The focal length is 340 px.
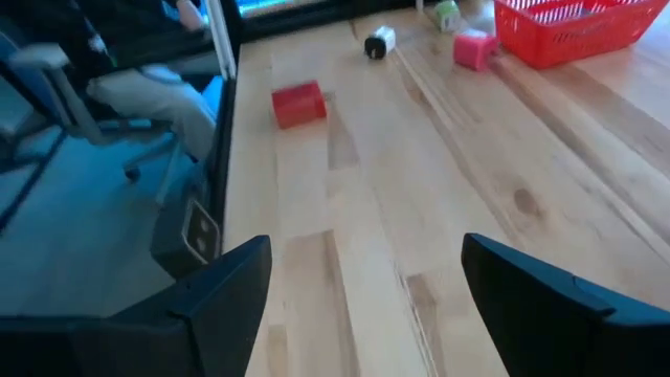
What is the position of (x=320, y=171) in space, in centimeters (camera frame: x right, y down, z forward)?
(-2.1, -1.7, 33.1)

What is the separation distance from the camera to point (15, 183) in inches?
74.94

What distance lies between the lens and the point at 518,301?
78 mm

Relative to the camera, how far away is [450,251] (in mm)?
249

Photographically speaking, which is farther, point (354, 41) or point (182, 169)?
point (182, 169)

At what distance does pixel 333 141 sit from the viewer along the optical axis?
14.11 inches

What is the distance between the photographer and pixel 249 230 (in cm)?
29.3

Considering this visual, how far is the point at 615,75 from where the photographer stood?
360mm

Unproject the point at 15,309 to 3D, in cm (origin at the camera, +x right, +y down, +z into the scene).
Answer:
(-127.9, 47.2, 131.0)

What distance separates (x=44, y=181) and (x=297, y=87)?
2195mm

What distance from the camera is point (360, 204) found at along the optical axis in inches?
11.56

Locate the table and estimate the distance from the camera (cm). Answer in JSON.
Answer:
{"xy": [298, 189], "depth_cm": 31.9}

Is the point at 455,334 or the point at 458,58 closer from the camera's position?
the point at 455,334

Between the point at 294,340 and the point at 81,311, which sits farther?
the point at 81,311

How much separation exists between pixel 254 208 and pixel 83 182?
199.0cm

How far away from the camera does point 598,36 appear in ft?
1.214

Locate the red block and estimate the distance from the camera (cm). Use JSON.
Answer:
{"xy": [298, 105], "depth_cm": 37.3}

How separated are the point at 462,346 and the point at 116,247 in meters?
1.630

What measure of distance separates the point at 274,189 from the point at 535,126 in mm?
259
